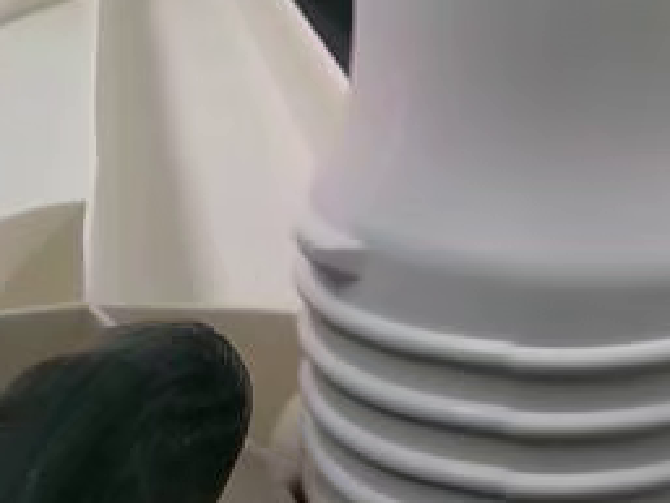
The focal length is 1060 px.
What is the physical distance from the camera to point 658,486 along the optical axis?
0.290ft

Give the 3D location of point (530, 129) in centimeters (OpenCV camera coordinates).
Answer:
(1.6, -1.0, 8.3)

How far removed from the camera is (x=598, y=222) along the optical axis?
0.272ft

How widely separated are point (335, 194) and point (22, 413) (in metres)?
0.034

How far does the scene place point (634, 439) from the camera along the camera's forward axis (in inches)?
3.44

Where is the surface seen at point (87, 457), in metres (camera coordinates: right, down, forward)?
(-0.016, 0.014, 0.072)

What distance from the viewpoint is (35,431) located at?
7.3 cm

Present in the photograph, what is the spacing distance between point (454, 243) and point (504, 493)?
0.022m

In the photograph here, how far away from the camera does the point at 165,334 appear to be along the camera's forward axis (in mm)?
93

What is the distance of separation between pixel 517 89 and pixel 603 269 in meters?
0.016

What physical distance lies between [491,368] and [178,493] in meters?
0.027

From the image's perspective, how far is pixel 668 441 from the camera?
3.46 inches

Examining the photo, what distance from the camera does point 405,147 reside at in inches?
3.52

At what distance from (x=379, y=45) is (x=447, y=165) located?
1.2 cm

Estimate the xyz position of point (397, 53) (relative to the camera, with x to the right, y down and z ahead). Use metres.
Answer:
(0.005, -0.017, 0.089)

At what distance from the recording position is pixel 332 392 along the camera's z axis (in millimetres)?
100

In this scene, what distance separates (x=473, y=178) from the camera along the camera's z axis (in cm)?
8.6
